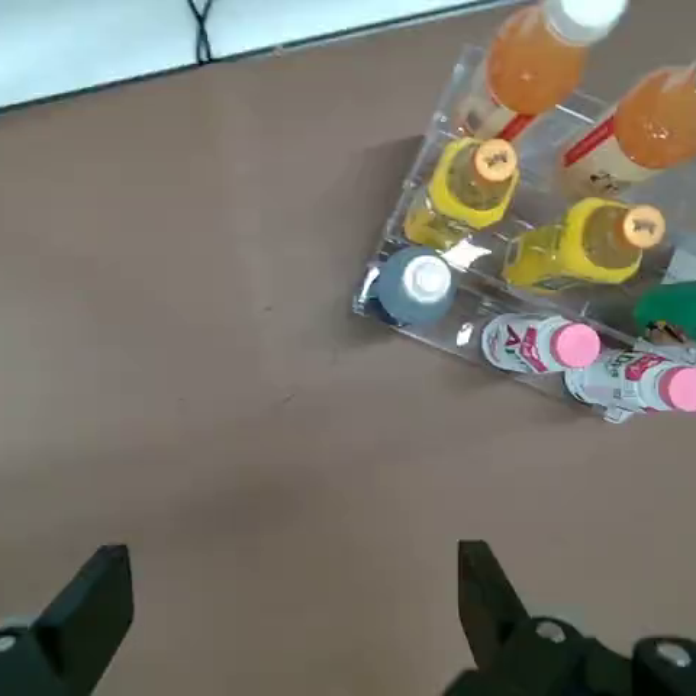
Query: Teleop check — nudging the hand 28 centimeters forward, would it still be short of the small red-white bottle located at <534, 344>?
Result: yes
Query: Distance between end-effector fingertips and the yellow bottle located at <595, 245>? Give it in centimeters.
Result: The gap is 33.9 centimeters.
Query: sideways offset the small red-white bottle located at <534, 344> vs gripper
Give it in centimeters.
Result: 19.8 centimeters to the right or so.
